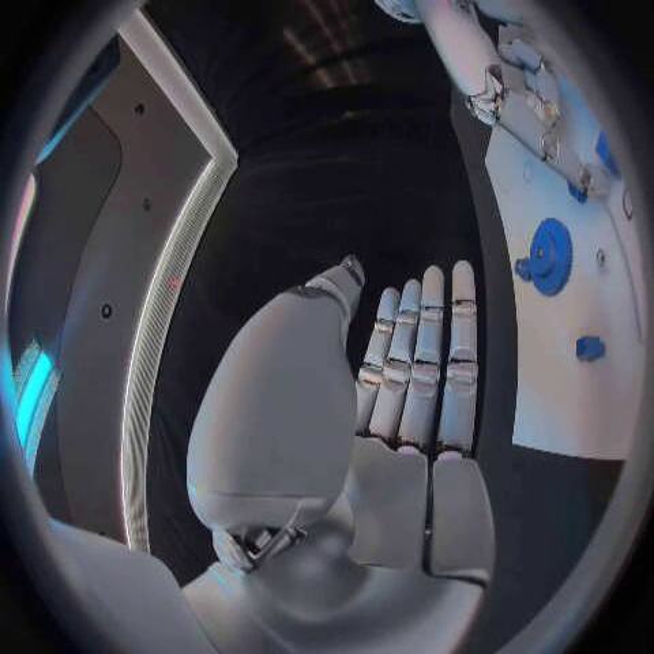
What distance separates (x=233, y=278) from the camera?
0.865 meters

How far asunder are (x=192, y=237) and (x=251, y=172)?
1.980 ft

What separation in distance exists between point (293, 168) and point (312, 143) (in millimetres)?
226

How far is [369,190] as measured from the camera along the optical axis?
74.4 centimetres

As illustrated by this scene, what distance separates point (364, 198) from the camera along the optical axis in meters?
0.742

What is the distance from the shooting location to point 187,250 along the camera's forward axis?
1.073 meters

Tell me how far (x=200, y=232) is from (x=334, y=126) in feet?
3.827

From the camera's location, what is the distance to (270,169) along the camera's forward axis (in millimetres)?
1087

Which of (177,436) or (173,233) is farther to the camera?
(173,233)

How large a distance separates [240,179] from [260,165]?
0.649ft

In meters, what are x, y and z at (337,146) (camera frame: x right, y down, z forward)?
(0.045, -0.891, 0.929)

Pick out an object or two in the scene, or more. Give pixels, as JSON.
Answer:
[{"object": "blue gear", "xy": [549, 255]}]

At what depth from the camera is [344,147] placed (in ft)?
2.971

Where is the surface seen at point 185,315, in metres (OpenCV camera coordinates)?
(-0.886, -0.059, 0.935)

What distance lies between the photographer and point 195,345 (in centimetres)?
84.0

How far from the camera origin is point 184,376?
32.04 inches

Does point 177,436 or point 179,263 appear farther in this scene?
point 179,263
